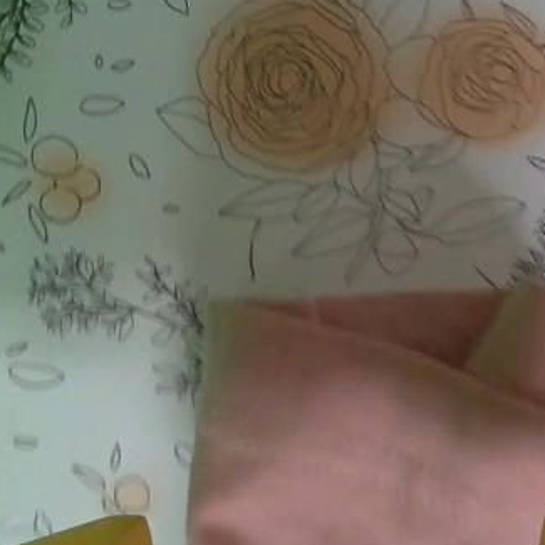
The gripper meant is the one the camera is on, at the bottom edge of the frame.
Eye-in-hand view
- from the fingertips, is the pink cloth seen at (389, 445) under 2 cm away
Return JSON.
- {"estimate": false}
